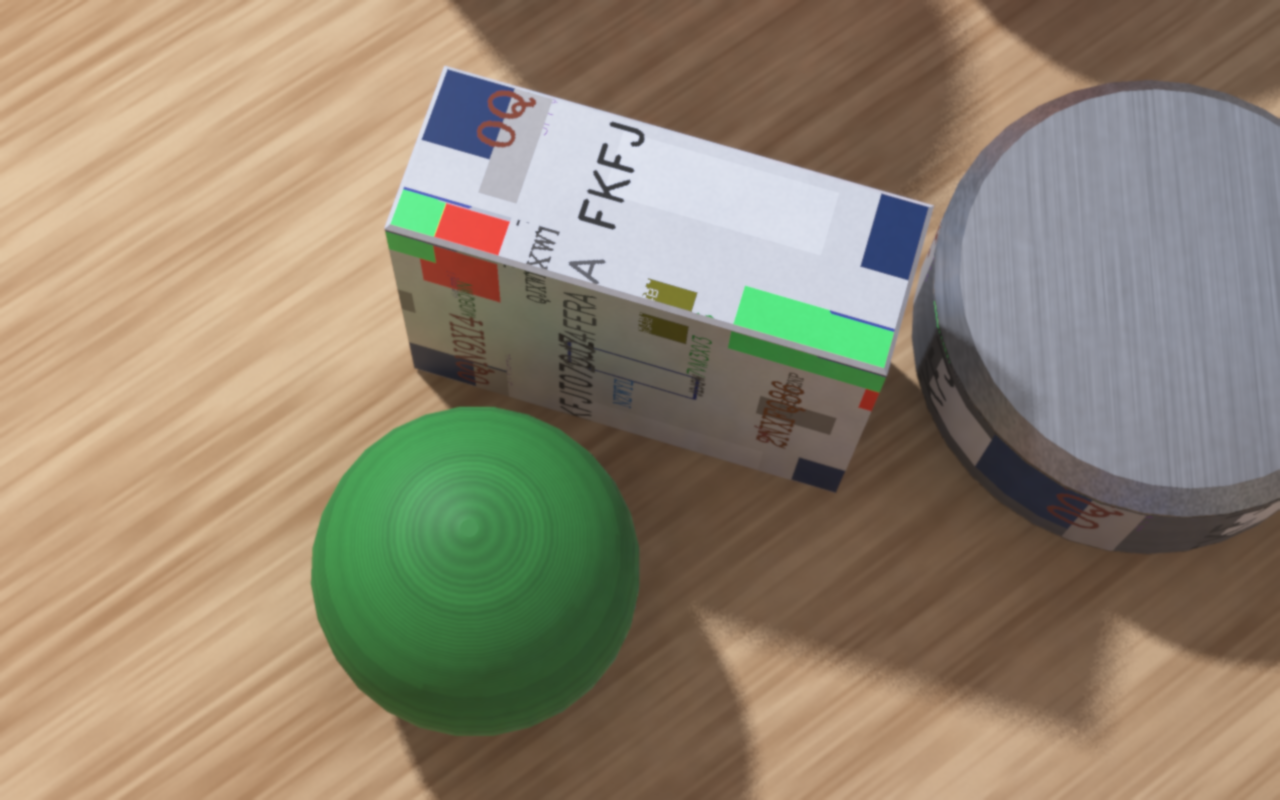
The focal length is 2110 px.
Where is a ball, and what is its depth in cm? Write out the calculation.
Position in the image: (475, 571)
Edge pixels: (311, 571), (639, 571)
Apparent size = 639 - 311 = 328 px
Physical size ≈ 5.5 cm
Distance from the camera = focal length × physical size / apparent size = 2110 × 5.5 / 328 = 35.4 cm
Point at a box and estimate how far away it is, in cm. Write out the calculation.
Position in the image: (650, 278)
Edge pixels: (392, 207), (893, 351)
Apparent size = √((893 - 392)² + (351 - 207)²) = 521 px
Physical size ≈ 8.4 cm
Distance from the camera = focal length × physical size / apparent size = 2110 × 8.4 / 521 = 34.0 cm
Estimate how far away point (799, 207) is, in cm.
34.4
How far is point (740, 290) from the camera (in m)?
0.339
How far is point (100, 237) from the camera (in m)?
0.414
